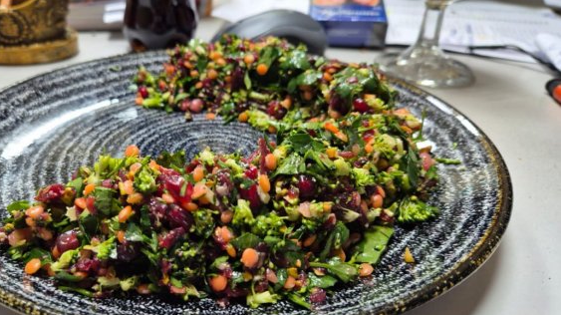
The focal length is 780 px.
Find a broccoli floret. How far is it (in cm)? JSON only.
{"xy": [415, 210], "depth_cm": 35.8}
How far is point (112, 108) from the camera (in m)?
0.483
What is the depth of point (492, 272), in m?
0.362
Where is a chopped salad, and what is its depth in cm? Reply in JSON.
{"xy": [237, 195], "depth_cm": 32.1}
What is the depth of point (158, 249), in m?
0.307
